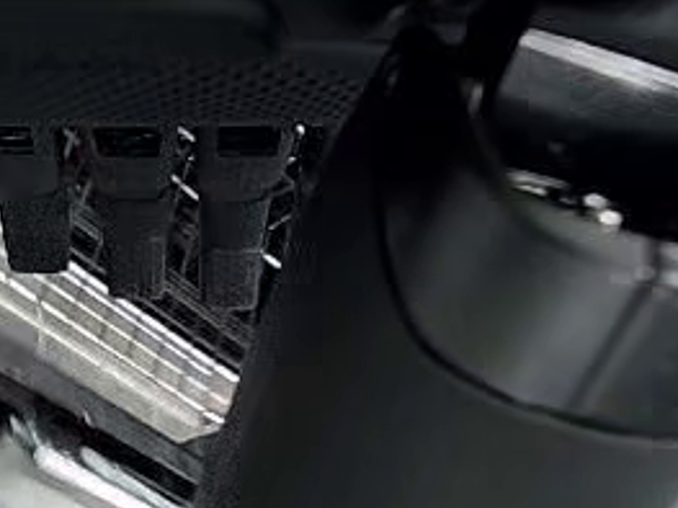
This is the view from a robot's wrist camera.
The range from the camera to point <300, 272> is 72 millimetres.
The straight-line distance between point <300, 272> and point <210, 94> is 26 millimetres.
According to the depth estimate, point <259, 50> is 64 millimetres from the camera.
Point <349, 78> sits 84 millimetres from the camera.
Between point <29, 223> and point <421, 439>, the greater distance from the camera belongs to point <29, 223>.
